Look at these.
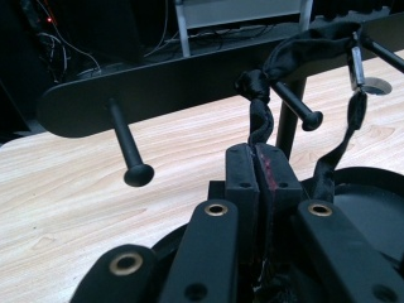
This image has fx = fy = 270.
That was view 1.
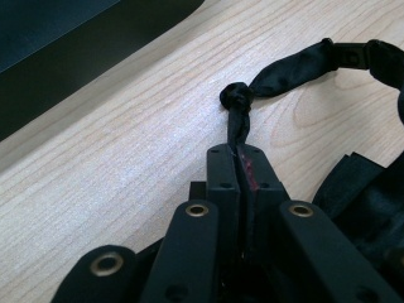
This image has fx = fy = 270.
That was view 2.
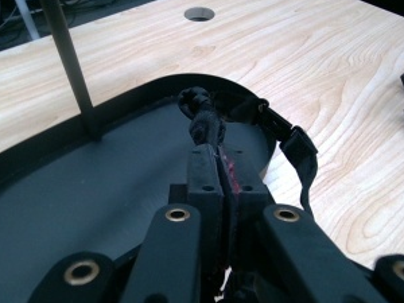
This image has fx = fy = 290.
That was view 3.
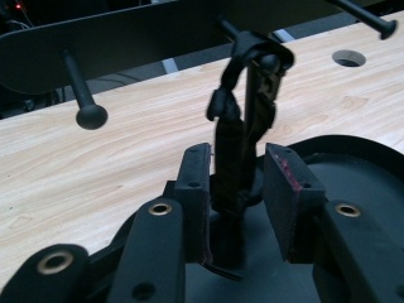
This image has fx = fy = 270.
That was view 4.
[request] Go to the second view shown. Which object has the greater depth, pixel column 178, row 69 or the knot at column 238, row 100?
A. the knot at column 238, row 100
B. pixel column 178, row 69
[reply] B.
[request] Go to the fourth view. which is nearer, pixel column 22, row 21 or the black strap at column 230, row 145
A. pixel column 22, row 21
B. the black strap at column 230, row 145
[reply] B.
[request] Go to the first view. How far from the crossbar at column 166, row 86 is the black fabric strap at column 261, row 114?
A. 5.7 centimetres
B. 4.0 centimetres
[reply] B.
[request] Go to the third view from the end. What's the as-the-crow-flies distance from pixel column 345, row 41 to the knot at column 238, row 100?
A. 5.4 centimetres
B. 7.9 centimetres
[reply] B.
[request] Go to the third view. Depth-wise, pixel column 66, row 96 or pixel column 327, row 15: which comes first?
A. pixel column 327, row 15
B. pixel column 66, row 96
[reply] B.
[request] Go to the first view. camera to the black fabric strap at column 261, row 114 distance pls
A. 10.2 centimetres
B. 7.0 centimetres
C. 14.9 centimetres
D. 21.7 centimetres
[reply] A.
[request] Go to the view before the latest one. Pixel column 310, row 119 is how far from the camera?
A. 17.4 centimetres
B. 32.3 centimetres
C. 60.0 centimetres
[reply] B.
